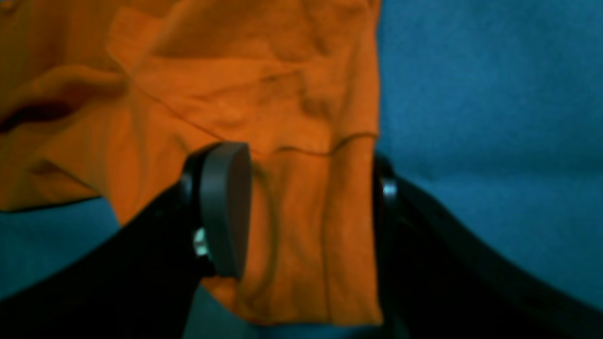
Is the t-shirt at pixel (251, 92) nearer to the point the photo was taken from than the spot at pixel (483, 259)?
Nope
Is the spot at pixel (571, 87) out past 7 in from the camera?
Nope
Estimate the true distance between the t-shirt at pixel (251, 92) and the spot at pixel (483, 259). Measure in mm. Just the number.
105
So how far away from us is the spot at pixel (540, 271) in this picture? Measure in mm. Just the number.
87
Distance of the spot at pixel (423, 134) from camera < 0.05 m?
Nope
